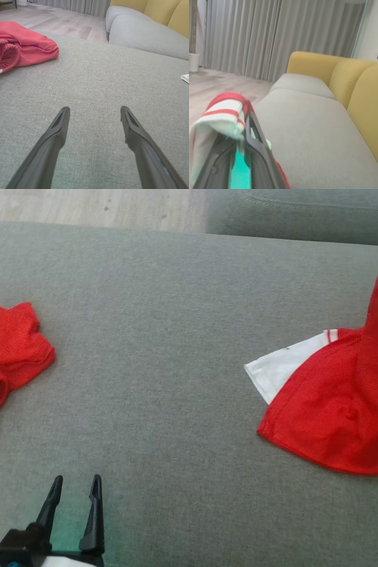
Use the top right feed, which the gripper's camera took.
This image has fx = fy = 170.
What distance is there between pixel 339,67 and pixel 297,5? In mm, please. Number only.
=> 1741
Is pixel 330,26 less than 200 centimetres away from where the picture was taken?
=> nope
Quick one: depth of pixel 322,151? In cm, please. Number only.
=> 60.7
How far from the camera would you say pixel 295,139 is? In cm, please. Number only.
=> 63.8
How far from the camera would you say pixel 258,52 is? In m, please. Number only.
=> 3.570
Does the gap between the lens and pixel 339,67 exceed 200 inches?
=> nope
